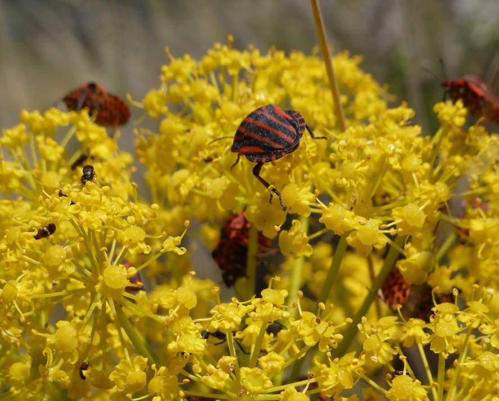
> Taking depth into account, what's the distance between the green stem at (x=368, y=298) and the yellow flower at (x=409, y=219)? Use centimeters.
I'd say 1.3 centimeters.
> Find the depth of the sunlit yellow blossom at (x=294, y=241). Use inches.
Looks like 4.2 inches.
